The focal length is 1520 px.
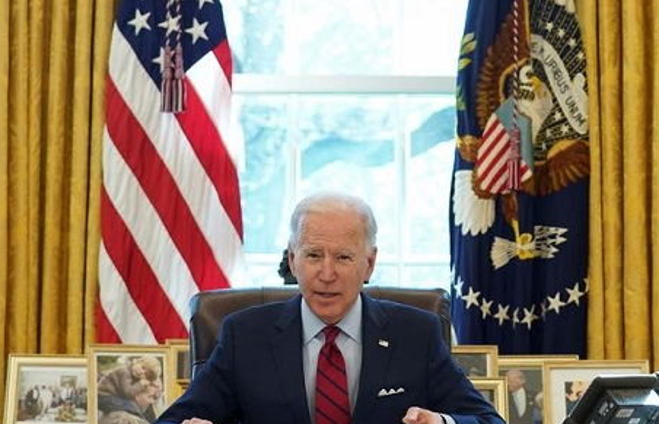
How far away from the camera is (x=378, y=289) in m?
4.43

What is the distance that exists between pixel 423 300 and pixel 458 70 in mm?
1561

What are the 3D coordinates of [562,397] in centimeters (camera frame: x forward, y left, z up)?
(528, -81, -65)

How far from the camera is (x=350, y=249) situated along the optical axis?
398 cm

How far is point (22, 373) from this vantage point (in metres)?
5.33

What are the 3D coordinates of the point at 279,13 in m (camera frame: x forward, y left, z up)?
(5.96, 0.20, 0.78)

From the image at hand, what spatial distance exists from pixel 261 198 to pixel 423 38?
90 centimetres

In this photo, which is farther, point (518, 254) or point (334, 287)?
point (518, 254)

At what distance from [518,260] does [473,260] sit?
0.56 ft

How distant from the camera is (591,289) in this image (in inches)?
219

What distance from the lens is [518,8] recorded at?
5.67 m

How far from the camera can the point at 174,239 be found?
5.57 metres

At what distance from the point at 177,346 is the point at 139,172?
2.28 ft

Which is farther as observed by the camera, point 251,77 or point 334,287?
point 251,77

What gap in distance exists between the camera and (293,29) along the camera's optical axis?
235 inches

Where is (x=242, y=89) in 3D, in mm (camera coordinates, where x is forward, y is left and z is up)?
(5896, 336, 474)

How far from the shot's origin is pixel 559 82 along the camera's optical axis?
18.5 ft

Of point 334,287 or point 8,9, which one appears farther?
point 8,9

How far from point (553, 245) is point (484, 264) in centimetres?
26

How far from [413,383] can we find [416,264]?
6.55ft

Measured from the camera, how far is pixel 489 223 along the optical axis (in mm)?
5572
